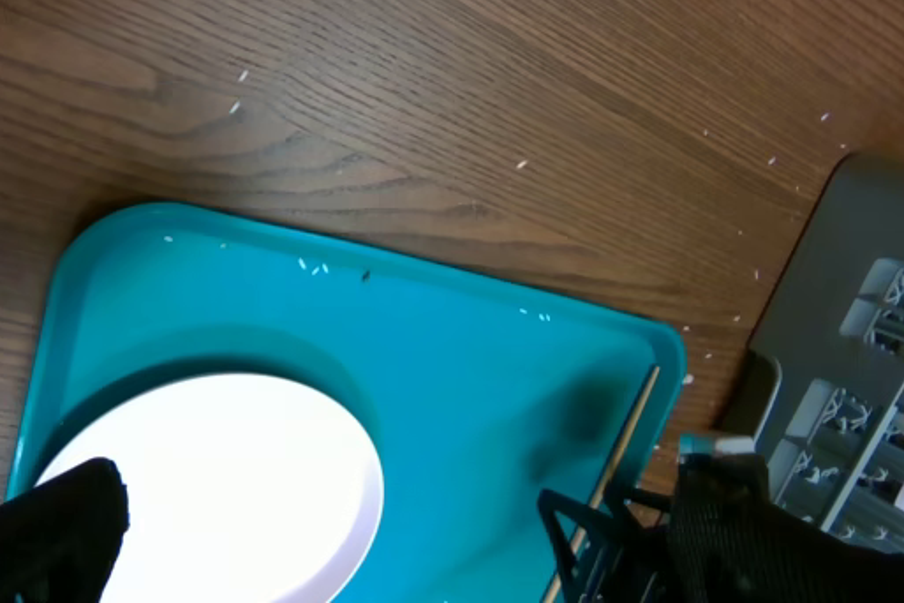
Operator: In which direction and by how much should the end effector translate sideways to align with the teal tray at (x=487, y=371)?
Robot: To line the gripper up with the teal tray at (x=487, y=371), it needs to move 2.2 inches right.
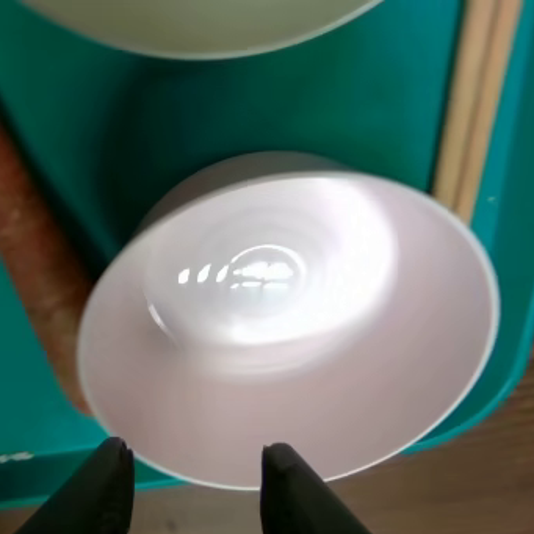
Operator: In which direction and by how much should the end effector translate sideways to align with the teal tray at (x=126, y=118)?
Robot: To line the gripper up with the teal tray at (x=126, y=118), it needs to move 0.8 inches left.
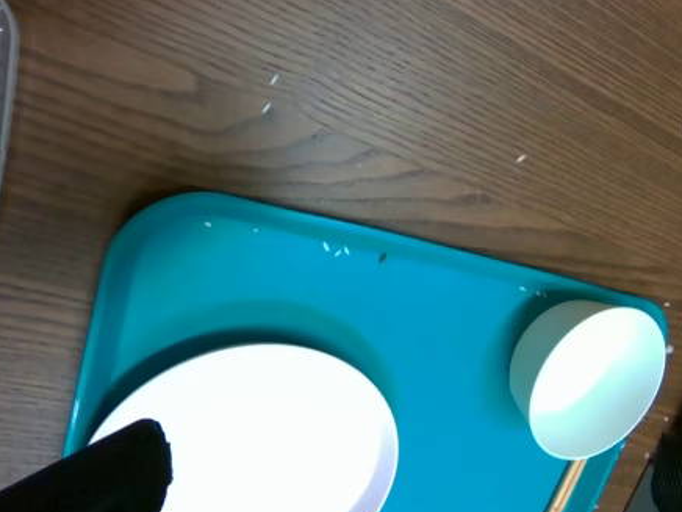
Operator: In which direction and by how much should the end effector translate sideways to align with the thin light wooden chopstick at (x=573, y=472)?
Robot: To line the gripper up with the thin light wooden chopstick at (x=573, y=472), it needs to move 5.5 inches right.
